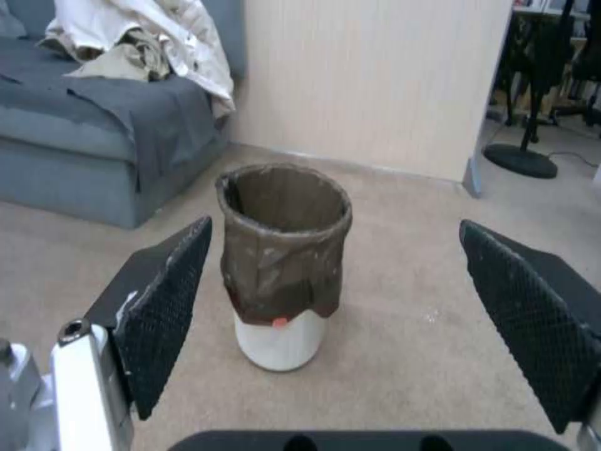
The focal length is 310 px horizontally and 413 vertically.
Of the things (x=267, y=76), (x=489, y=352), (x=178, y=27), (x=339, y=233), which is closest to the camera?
(x=339, y=233)

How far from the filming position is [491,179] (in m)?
1.56

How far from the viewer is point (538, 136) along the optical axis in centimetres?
239.7

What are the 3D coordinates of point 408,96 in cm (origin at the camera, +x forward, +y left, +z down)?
(136.2, -47.7, -44.4)

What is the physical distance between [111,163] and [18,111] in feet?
0.84

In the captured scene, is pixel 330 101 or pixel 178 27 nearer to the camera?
pixel 178 27

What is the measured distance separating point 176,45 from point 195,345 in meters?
0.82

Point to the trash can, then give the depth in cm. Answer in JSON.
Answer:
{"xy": [283, 262], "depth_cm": 48.2}

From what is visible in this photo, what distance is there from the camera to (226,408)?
0.52 metres

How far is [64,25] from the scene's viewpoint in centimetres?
108.6

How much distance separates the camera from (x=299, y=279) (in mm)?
503

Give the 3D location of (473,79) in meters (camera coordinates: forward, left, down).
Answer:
(1.316, -0.741, -0.483)

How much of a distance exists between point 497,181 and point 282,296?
4.821ft

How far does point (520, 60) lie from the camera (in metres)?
2.10

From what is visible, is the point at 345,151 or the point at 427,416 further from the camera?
the point at 345,151

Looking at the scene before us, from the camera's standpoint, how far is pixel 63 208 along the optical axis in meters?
0.90

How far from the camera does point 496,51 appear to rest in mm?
1275

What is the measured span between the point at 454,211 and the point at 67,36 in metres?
1.52
